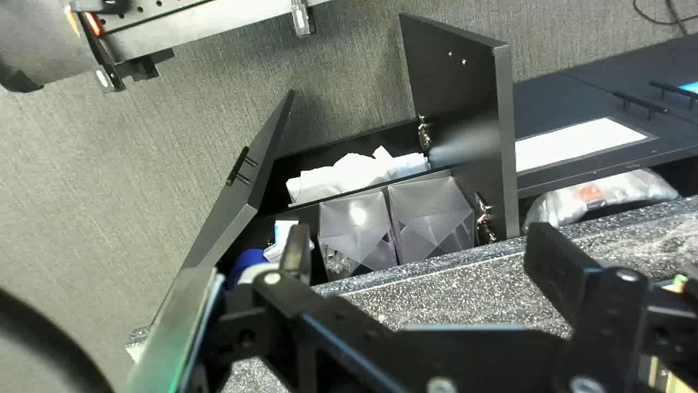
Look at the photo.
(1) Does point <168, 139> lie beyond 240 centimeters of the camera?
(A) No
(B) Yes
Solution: (A) No
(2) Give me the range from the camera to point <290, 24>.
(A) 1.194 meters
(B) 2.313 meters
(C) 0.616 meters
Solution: (A) 1.194 meters
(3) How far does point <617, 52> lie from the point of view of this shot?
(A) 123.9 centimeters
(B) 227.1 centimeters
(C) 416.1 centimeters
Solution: (A) 123.9 centimeters
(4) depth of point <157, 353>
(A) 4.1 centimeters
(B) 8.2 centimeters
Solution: (B) 8.2 centimeters
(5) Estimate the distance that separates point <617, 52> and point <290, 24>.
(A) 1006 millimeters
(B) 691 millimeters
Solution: (A) 1006 millimeters
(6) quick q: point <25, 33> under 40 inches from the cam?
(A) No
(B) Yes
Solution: (B) Yes
